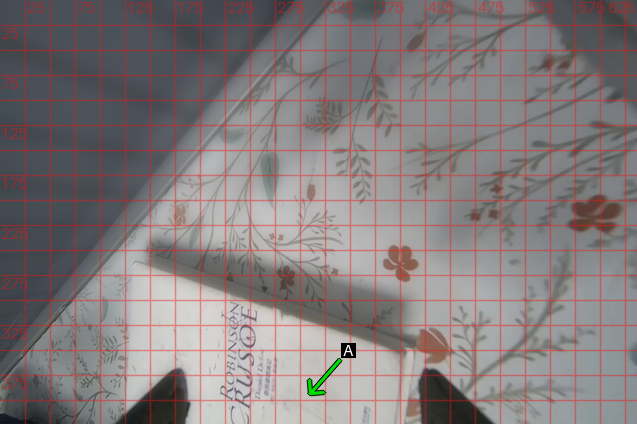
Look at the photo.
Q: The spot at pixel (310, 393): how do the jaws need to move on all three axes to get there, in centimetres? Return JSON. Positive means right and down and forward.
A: {"right_cm": 0.4, "down_cm": 5.6, "forward_cm": 3.5}
